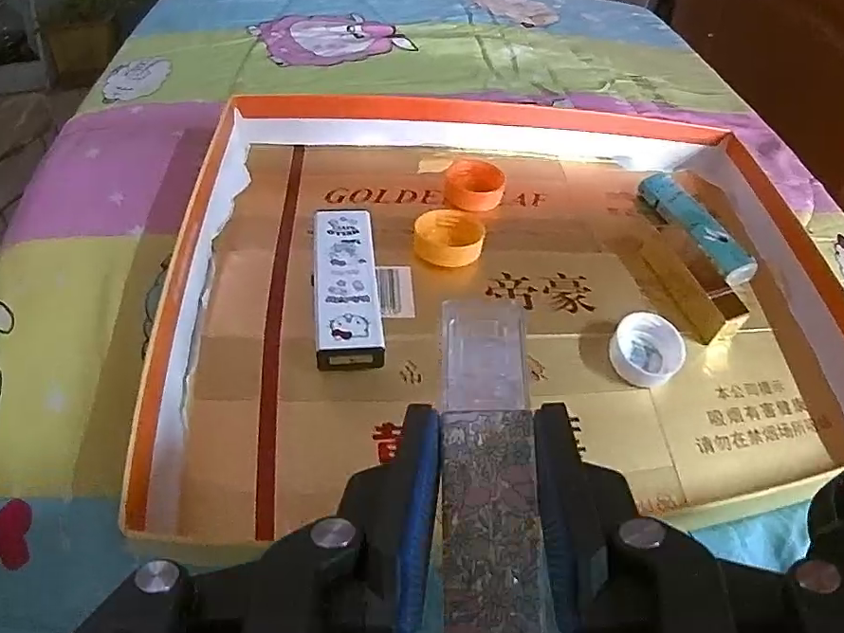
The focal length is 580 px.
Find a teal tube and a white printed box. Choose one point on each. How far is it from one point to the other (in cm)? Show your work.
Teal tube: at (696, 226), depth ≈ 29.2 cm
White printed box: at (350, 292), depth ≈ 21.7 cm
Gap across the image ≈ 16.4 cm
Depth gap = 29.2 − 21.7 = 7.5 cm
Straight-line distance = √(gap across the image² + depth gap²) = √(16.4² + 7.5²) = 18.0 cm
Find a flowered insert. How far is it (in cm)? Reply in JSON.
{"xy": [489, 519], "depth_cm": 11.0}
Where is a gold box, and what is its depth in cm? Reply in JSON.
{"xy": [687, 284], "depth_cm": 25.6}
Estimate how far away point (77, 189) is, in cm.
25.0
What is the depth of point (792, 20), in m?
0.742
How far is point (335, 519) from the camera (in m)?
0.083
